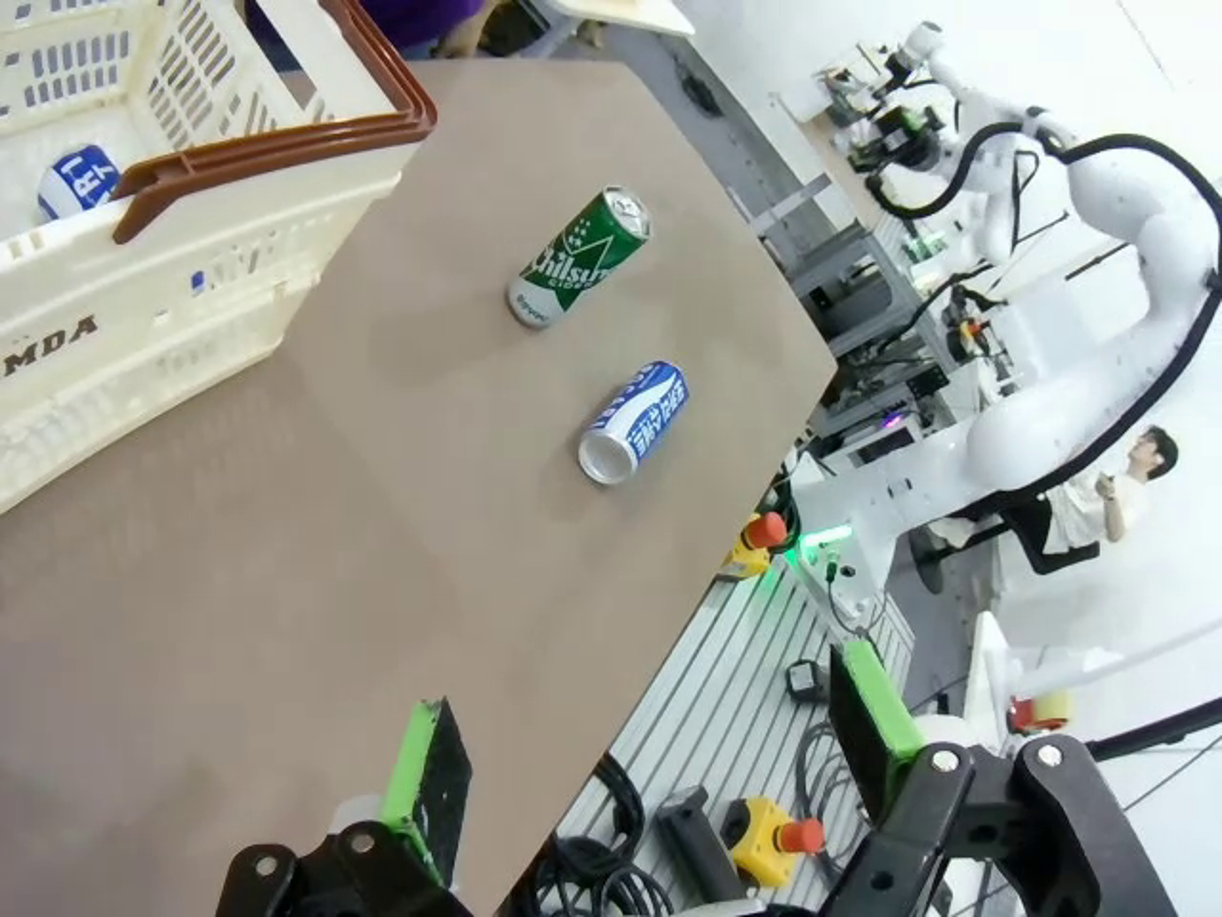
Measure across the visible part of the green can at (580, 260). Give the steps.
True size ≈ 4.7 cm
Edge pixels: (557, 237), (600, 280)
Apparent size = √((600 - 557)² + (280 - 237)²) = 61 px
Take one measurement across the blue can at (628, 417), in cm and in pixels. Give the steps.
True size ≈ 4.8 cm
Edge pixels: (610, 403), (656, 440)
Apparent size = √((656 - 610)² + (440 - 403)²) = 59 px
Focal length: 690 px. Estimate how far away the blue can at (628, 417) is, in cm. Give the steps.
Depth = focal length · true size / apparent size = 690 · 4.8 / 59 = 56.1 cm
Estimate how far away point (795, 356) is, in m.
0.903
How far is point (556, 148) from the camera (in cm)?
67.5
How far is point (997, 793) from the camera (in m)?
0.086
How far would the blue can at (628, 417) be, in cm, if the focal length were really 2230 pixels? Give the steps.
Depth = focal length · true size / apparent size = 2230 · 4.8 / 59 = 181.4 cm
